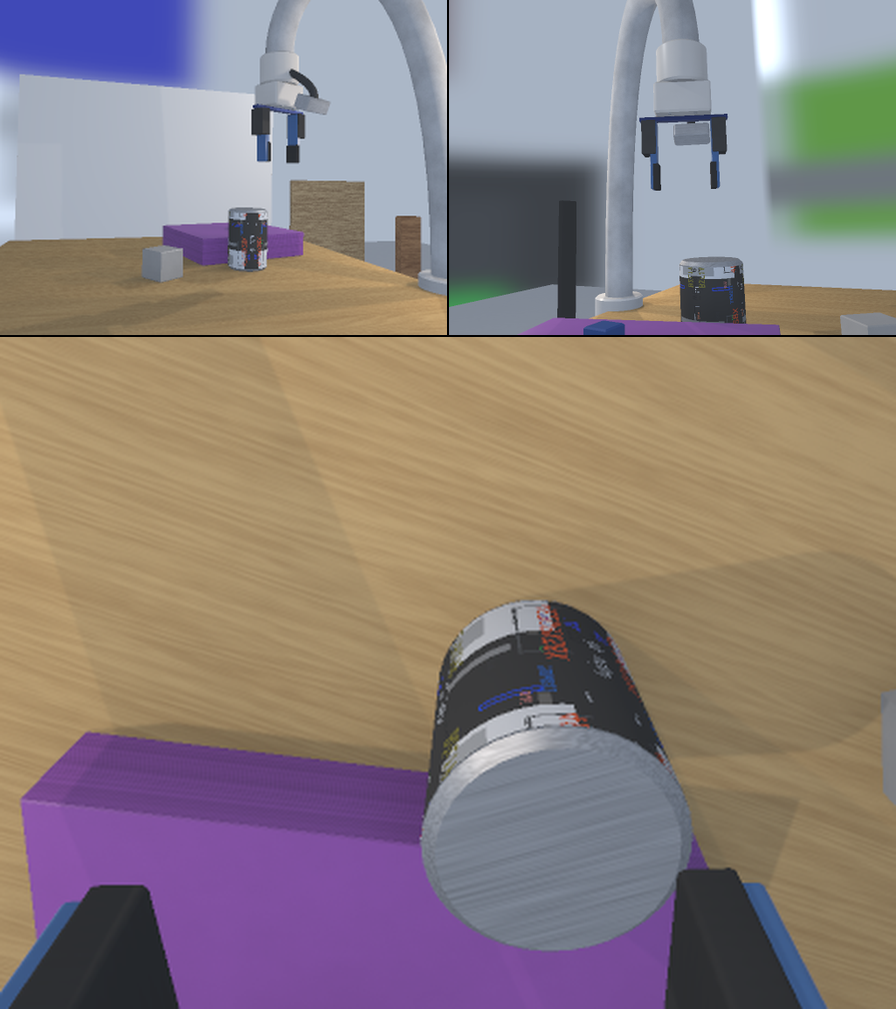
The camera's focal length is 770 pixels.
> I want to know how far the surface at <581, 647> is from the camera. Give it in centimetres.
About 24.9 centimetres.
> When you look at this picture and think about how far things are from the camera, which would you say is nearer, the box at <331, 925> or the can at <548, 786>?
The can.
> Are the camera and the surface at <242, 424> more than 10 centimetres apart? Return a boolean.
True
